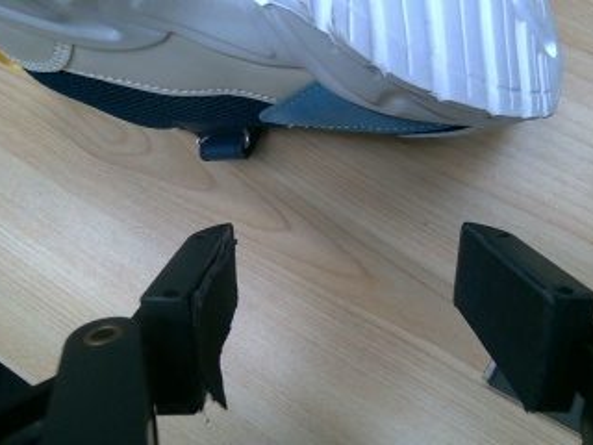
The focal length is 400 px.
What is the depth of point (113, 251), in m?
0.18
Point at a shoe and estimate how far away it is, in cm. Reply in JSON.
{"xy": [221, 69], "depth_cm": 12.1}
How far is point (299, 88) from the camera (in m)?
0.12
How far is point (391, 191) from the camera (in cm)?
17.2
